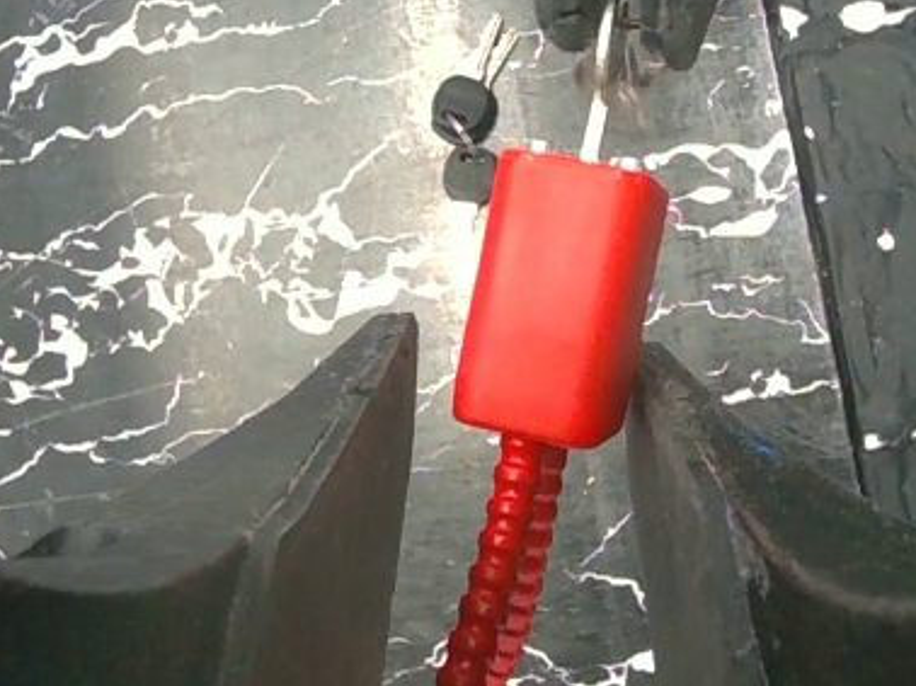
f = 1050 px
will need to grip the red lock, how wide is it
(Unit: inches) 0.7 in.
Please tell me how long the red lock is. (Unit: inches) 1.2 in.
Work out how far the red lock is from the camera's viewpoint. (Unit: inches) 4.4 in.
